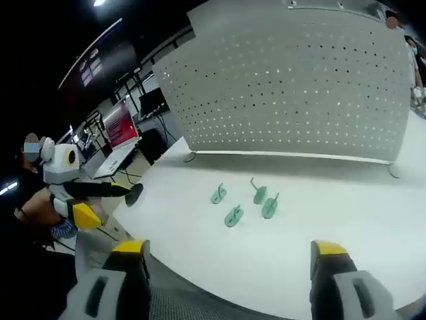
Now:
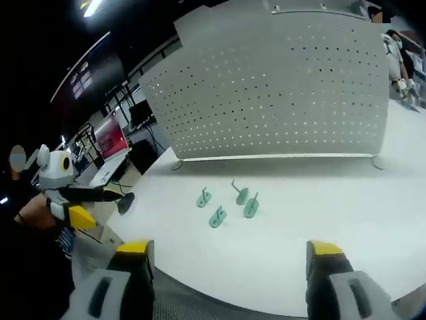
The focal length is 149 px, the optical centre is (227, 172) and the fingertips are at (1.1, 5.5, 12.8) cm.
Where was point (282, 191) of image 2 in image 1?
[298, 192]
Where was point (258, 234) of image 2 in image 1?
[275, 236]
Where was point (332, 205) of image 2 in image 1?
[344, 209]
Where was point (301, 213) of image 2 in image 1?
[317, 216]
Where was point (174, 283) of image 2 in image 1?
[181, 280]
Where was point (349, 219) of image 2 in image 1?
[359, 224]
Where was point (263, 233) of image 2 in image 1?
[280, 235]
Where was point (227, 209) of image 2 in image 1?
[244, 208]
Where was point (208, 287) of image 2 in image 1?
[218, 287]
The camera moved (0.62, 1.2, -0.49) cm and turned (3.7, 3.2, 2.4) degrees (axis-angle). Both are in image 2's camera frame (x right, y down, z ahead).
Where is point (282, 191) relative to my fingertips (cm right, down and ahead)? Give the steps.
In image 1: (298, 192)
Lens distortion: small
With the camera's turn undone = (298, 192) rotated by (-3.7, -3.2, -2.4) degrees = (290, 198)
Parallax in x = 290 - 282 = 8 px, too small to triangulate
Depth by eye ≈ 31.6 cm
Right of the camera ≈ 12.1 cm
Down from the camera ≈ 4.2 cm
Offset = (right, down, depth) - fingertips = (12.1, 4.2, 31.6) - (1.1, 5.5, 12.8) = (11.0, -1.3, 18.8) cm
Between the fingers? no
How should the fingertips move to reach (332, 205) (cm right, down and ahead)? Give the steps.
In image 1: (344, 209)
Lens distortion: too large to triangulate
Depth by eye ≈ 24.1 cm
Right of the camera ≈ 20.9 cm
Down from the camera ≈ 6.5 cm
Offset = (right, down, depth) - fingertips = (20.9, 6.5, 24.1) - (1.1, 5.5, 12.8) = (19.8, 1.0, 11.3) cm
Between the fingers? no
